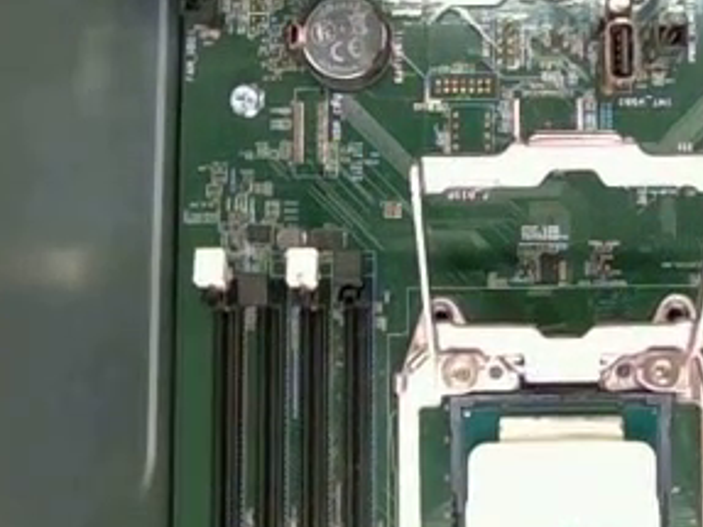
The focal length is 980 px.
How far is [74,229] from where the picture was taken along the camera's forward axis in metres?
0.194

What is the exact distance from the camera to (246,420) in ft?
0.775

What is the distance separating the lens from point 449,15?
23.1cm

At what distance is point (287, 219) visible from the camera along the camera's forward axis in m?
0.237

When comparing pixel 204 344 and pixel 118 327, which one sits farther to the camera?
pixel 204 344

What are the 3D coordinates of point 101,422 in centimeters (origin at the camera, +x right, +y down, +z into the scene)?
(-4.9, 3.1, 21.0)

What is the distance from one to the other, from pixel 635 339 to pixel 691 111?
0.185 feet

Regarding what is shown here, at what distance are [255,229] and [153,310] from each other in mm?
29

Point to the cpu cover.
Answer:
(569, 153)

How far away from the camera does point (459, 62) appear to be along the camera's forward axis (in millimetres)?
230

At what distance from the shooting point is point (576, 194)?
0.741 ft

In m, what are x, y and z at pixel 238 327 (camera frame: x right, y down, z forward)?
(-0.025, 0.014, 0.233)

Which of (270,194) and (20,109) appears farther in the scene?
(270,194)

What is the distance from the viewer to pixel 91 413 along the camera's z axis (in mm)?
204

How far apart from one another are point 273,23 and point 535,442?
0.384 ft

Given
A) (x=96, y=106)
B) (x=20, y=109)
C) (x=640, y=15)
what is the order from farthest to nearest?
1. (x=640, y=15)
2. (x=96, y=106)
3. (x=20, y=109)

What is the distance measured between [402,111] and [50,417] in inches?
4.01

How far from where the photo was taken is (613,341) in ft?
0.715
